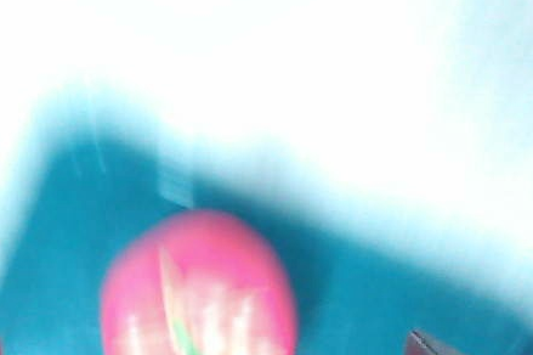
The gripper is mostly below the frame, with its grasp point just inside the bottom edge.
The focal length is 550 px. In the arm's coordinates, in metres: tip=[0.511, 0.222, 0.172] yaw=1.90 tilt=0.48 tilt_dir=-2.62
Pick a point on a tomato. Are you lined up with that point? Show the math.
Tomato: pixel (200, 343)
Going straight down, the gripper lands at: (224, 322)
Gap right in the image ≈ -0.008 m
Gap up in the image ≈ -0.008 m
Image right, in the arm's axes = (cos(yaw), sin(yaw)) = (cos(1.90), sin(1.90)) = (-0.323, 0.946)
Image up, in the arm's axes = (-sin(yaw), cos(yaw)) = (-0.946, -0.323)
Move = gap right × image right + gap up × image up = -0.008 × (-0.323, 0.946) + (-0.008) × (-0.946, -0.323) = (0.010, -0.005) m
Target = tip + move = (0.511, 0.222) + (0.010, -0.005) = (0.521, 0.217) m
Distance to move = √(0.010² + (-0.005)²) = 0.011 m
Lined up (within 0.02 m)? 0.011 < 0.02, so yes
